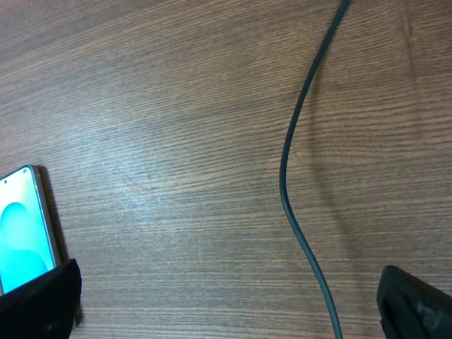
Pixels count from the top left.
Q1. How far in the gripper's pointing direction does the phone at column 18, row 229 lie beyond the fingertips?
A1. ~14.4 cm

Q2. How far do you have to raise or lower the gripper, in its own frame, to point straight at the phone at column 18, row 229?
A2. 8.8 cm down

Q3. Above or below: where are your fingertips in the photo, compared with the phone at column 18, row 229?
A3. below

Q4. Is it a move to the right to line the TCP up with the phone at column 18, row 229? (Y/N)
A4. N

